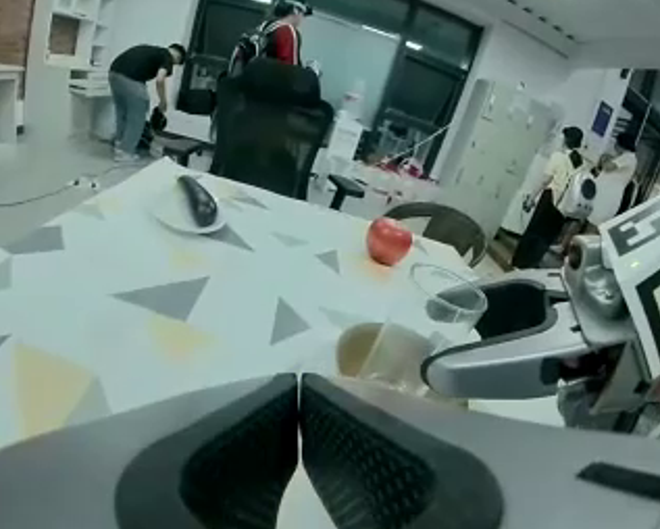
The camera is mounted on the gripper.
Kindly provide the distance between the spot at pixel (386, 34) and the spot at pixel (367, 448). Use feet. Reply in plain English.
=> About 13.7 ft apart.
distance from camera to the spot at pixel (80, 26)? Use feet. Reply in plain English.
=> Close to 7.1 ft.
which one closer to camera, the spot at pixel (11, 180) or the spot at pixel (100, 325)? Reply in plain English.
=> The closer one is the spot at pixel (100, 325).
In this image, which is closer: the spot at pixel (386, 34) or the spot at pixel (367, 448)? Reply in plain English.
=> The nearer one is the spot at pixel (367, 448).
